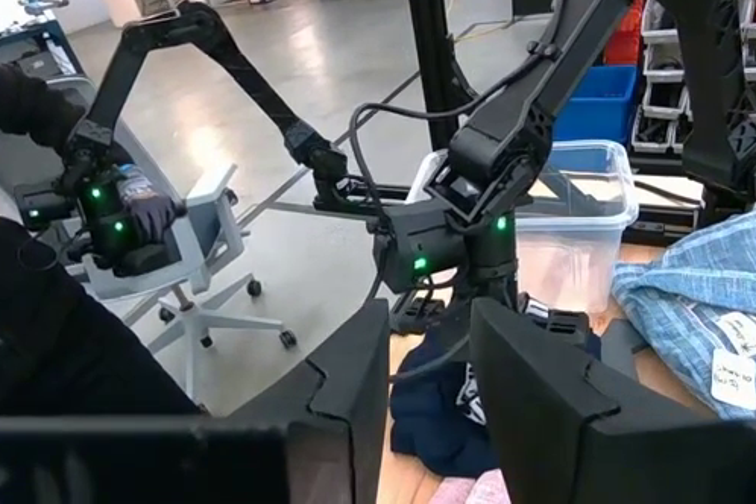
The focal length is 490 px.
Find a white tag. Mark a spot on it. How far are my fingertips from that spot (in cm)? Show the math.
Where the fingertips would meet: at (426, 316), depth ≈ 10.9 cm
White tag: at (733, 368), depth ≈ 43.8 cm
Ahead = object depth − fingertip depth = 43.8 − 10.9 = 32.9 cm
Right of the fingertips ≈ 31.0 cm
Down from the fingertips ≈ 10.3 cm
Straight-line distance = √(ahead² + right² + down²) = √(32.9² + 31.0² + 10.3²) = 46.4 cm
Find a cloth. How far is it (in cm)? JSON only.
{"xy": [744, 307], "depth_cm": 47.8}
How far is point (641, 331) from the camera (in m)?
0.526
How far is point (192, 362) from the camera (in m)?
1.716
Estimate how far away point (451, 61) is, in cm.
64.7
